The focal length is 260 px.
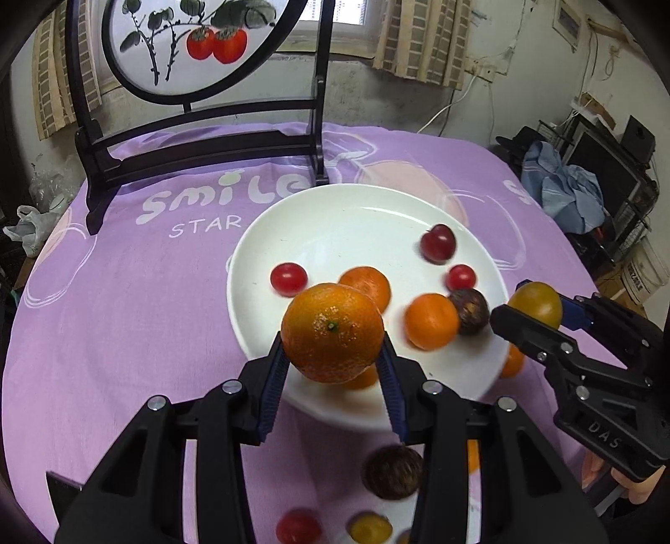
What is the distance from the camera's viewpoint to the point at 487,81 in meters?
0.731

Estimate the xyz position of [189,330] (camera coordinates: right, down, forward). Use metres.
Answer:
(-0.120, 0.046, 0.190)

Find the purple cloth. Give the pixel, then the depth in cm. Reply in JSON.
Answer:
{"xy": [126, 318], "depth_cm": 18.4}

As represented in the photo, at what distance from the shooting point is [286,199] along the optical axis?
25.5 centimetres

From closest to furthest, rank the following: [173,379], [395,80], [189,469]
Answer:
[189,469], [173,379], [395,80]

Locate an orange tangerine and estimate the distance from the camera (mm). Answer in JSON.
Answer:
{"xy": [332, 333], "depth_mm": 93}

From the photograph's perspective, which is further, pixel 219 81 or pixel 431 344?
pixel 219 81

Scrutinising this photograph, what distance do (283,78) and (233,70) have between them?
679 mm

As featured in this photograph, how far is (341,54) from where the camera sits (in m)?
0.646

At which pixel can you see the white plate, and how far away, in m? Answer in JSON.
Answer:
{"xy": [335, 226], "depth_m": 0.270}

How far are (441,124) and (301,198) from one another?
3.267ft

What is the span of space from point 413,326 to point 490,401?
11.0 centimetres

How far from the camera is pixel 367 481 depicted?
12.8cm

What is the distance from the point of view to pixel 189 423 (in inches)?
2.47

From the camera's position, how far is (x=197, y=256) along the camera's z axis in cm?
23.4

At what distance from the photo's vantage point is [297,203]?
0.854ft

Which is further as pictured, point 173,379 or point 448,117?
point 448,117

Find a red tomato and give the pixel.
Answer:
(298,525)

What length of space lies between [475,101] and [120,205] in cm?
127.5

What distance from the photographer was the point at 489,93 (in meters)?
0.771

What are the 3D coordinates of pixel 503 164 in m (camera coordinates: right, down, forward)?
(0.394, -0.254, 0.450)
